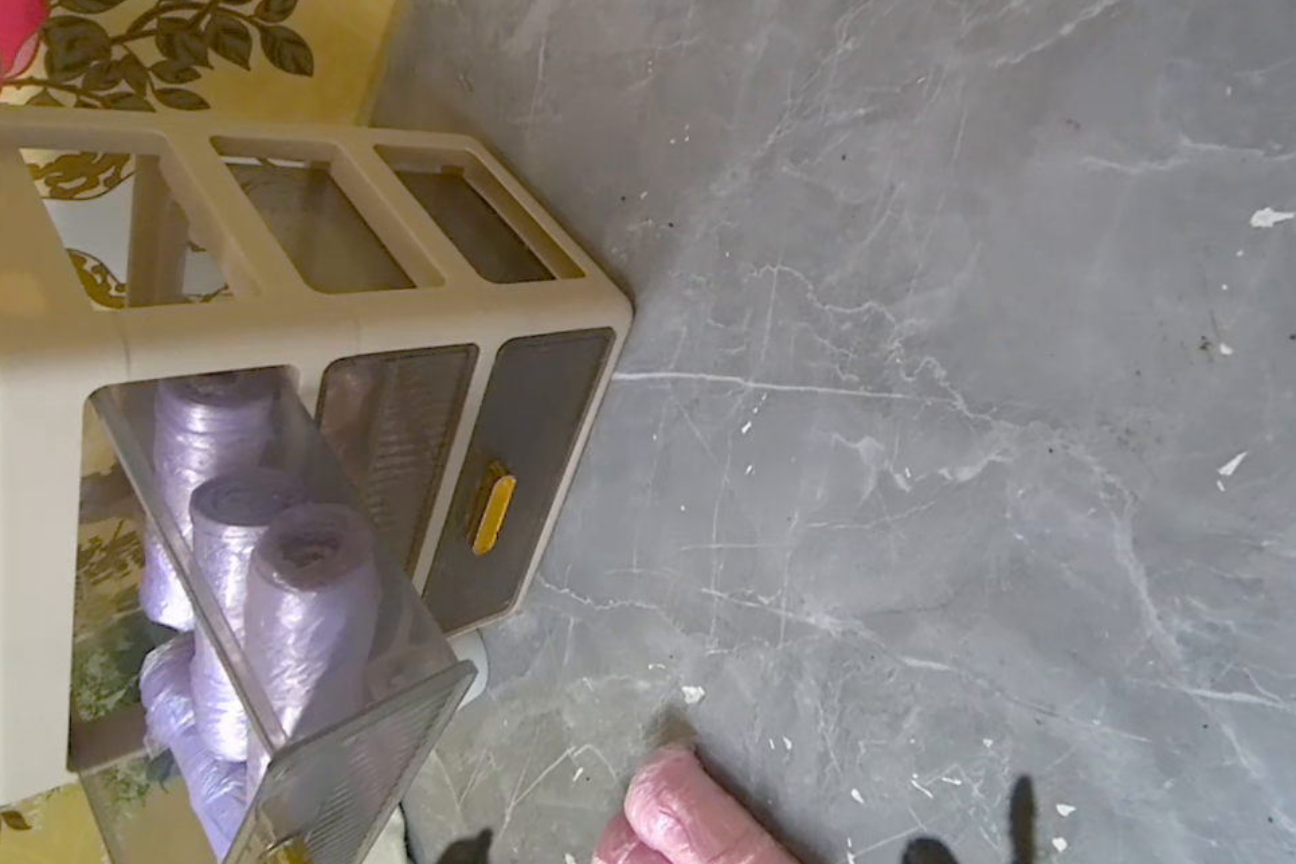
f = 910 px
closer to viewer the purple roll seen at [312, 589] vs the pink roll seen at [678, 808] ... the purple roll
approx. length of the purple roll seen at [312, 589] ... 66 millimetres
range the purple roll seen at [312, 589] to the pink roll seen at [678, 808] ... 219 millimetres
